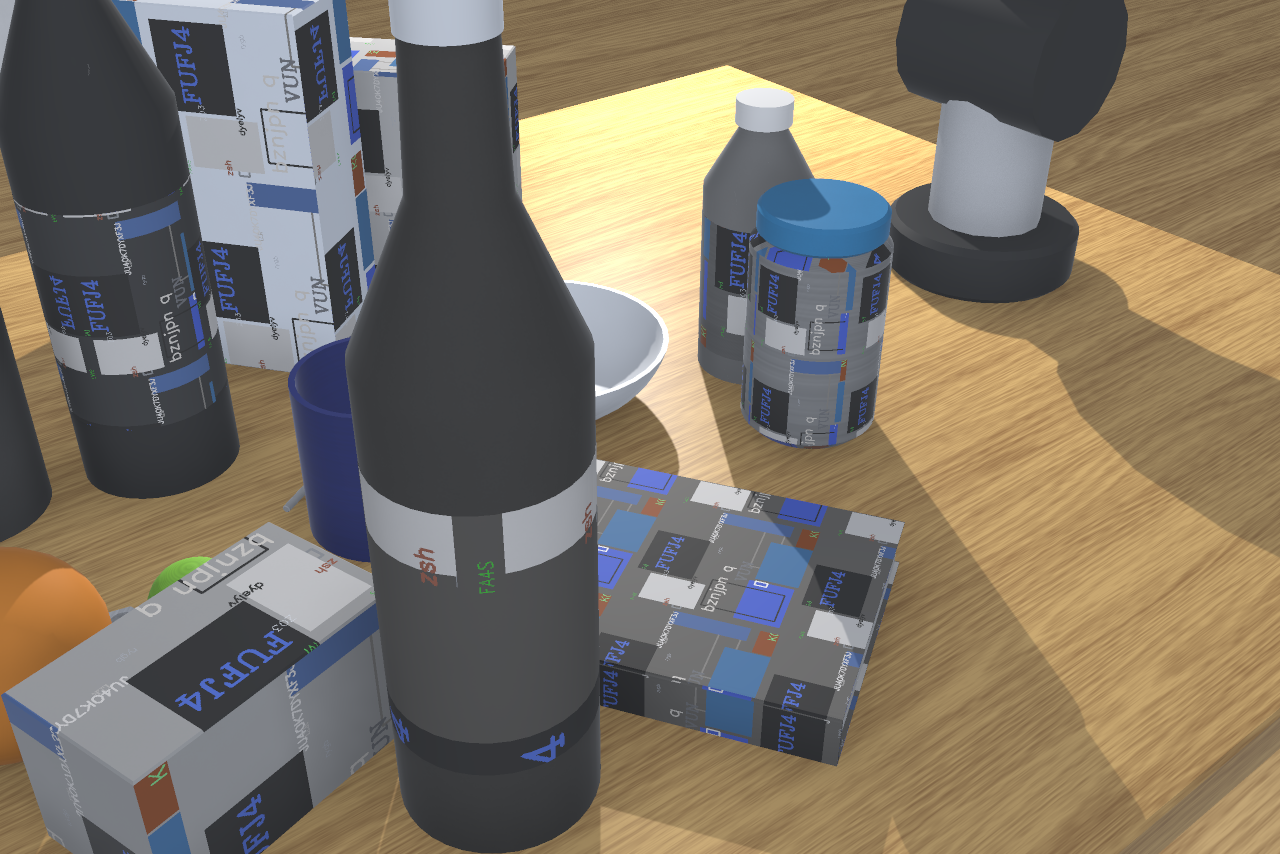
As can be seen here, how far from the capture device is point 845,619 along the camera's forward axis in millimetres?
558

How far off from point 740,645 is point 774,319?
188 mm

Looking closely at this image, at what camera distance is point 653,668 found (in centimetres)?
53.3

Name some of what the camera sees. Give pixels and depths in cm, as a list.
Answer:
- jar (815,311): 65.6 cm

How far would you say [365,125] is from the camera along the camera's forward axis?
0.756 metres

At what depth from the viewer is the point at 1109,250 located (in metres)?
0.907

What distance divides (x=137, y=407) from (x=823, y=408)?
0.331 m

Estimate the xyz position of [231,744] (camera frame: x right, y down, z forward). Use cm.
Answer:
(-13.6, 10.6, 45.4)

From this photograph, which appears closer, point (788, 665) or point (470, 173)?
point (470, 173)

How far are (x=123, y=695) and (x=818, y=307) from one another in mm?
358

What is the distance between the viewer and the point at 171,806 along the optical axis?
0.439 metres

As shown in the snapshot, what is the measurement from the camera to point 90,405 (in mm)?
640

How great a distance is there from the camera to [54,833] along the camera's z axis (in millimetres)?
487

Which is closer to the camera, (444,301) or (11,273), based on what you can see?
(444,301)

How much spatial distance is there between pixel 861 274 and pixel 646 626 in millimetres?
208

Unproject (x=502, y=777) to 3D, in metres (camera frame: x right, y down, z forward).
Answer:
(-0.047, 0.120, 0.467)

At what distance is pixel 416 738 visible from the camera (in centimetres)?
46.8

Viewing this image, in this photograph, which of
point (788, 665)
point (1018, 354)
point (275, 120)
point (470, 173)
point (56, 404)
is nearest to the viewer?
point (470, 173)
